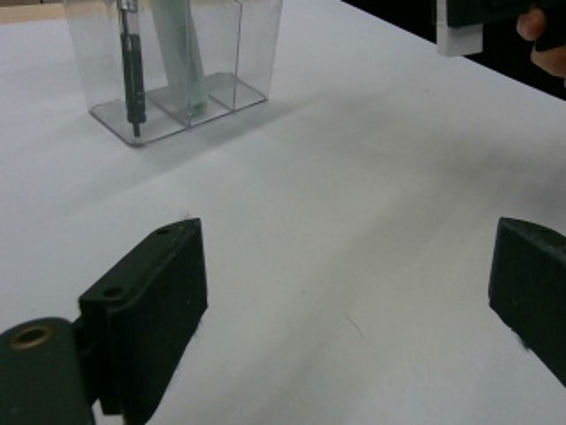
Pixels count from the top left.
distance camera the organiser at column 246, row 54 278 millimetres, roughly.
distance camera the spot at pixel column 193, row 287 86 millimetres, roughly.
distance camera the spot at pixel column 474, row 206 266 millimetres, roughly.
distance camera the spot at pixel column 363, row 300 194 millimetres, roughly.
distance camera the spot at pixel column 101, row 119 268 millimetres, roughly.
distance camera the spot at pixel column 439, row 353 177 millimetres, roughly.
